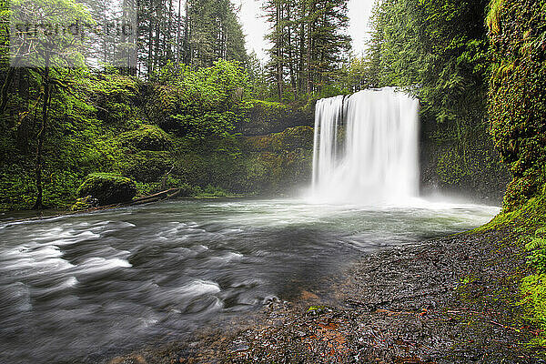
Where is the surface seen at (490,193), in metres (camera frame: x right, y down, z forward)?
(7.74, 0.41, 9.61)

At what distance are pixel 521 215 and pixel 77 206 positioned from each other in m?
11.3

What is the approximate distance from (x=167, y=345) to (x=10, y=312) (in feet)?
6.23

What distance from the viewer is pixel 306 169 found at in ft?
54.3

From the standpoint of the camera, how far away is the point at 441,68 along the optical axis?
9.29 meters

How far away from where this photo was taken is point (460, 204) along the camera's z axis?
10.3m

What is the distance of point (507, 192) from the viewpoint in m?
4.02

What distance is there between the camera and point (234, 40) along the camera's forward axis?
3041 cm

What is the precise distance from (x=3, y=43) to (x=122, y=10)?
24.4m

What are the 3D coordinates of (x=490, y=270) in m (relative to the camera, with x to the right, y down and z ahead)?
(2.02, 0.83, 2.51)

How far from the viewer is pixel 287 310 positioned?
2289mm

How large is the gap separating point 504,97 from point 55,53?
11.7m

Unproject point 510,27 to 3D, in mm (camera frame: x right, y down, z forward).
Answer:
(3635, -2365, 4133)

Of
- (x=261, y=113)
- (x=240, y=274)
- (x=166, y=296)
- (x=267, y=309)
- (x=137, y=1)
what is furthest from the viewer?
(x=137, y=1)

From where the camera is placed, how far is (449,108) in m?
9.77

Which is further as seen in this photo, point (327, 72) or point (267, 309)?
point (327, 72)

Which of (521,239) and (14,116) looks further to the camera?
(14,116)

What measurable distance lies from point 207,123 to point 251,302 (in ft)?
48.9

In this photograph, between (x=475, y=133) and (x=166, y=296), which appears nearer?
(x=166, y=296)

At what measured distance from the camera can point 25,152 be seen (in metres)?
9.23

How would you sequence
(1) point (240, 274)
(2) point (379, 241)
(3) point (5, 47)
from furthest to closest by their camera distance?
1. (3) point (5, 47)
2. (2) point (379, 241)
3. (1) point (240, 274)

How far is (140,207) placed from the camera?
10.6 m

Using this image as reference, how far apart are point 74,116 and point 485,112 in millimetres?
14452
